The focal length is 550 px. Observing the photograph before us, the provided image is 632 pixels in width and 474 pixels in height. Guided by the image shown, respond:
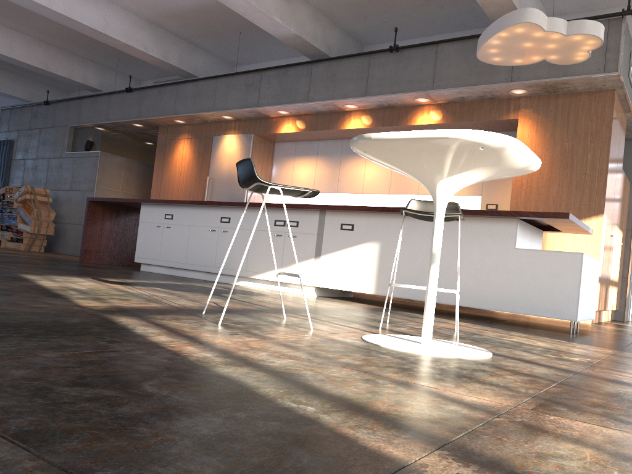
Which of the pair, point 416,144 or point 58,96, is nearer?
point 416,144

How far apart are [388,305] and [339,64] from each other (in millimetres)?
3940

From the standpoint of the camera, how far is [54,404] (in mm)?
1081

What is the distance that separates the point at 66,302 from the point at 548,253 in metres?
3.56

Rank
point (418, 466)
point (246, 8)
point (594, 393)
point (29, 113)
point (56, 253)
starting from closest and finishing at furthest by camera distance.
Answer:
point (418, 466) → point (594, 393) → point (246, 8) → point (56, 253) → point (29, 113)

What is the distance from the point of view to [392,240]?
5.31 meters

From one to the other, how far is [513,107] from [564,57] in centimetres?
149

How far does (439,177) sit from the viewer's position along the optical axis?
2.56m

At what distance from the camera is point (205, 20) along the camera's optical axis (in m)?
8.59

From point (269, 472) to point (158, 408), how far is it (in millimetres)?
380

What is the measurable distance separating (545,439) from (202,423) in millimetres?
747

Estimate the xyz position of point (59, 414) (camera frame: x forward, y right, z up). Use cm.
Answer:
(102, -52, -31)

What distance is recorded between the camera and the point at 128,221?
8.56 m

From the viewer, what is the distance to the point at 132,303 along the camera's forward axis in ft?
10.2

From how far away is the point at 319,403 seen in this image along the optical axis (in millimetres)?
1310

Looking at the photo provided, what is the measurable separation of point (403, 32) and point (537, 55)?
3257 millimetres

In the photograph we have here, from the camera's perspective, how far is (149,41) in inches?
351

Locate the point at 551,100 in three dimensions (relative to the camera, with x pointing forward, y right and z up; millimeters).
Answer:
(6657, 2583, 1811)

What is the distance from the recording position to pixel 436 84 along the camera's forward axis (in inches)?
275

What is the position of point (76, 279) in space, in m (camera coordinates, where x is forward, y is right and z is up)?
(4.54, -2.18, -0.25)

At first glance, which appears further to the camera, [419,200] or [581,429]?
[419,200]

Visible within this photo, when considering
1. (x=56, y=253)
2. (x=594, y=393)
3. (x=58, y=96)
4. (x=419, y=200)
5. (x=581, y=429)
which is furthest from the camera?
(x=58, y=96)

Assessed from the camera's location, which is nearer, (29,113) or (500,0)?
(500,0)
